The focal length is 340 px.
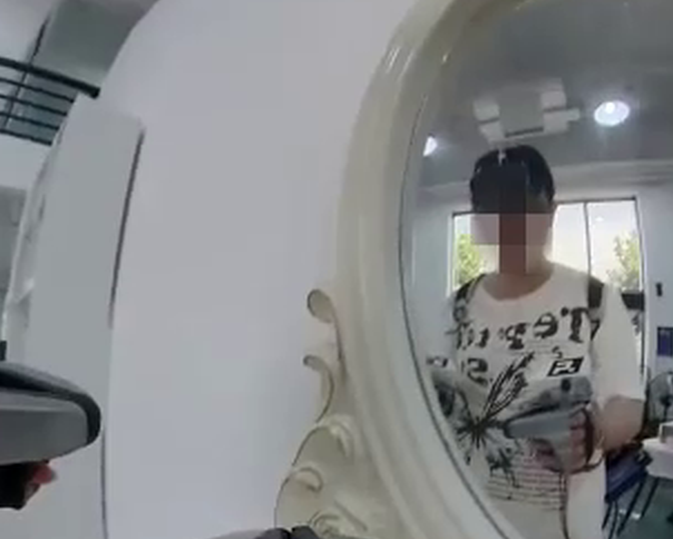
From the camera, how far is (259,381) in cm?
44.9

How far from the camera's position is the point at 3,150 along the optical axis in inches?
82.84

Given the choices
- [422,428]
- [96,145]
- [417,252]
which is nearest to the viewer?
[422,428]

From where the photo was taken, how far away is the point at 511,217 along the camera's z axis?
0.31 meters

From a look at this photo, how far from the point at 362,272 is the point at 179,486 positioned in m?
0.57

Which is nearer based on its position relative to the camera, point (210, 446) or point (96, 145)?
point (210, 446)

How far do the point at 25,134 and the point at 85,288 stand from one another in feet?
8.75

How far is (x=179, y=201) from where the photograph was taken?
0.76 metres

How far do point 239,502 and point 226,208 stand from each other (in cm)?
51.1

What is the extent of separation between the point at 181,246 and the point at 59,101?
3.21 m

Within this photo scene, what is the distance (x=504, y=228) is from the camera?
30.6 centimetres

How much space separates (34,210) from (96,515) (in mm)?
1172

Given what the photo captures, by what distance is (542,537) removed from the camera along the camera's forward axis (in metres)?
0.19

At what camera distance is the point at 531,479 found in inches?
8.64

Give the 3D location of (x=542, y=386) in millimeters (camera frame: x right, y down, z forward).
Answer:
(171, 86, 247)

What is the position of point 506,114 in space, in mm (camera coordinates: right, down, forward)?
(169, -158, 326)

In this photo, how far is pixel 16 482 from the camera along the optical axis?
0.11 m

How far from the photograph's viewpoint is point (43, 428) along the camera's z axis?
0.10 m

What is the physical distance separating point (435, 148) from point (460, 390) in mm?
235

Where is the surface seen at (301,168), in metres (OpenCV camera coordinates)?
(-0.047, -0.146, 0.488)

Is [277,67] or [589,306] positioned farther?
[277,67]

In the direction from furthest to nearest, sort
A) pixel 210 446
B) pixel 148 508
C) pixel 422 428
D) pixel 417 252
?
pixel 148 508 > pixel 210 446 > pixel 417 252 > pixel 422 428
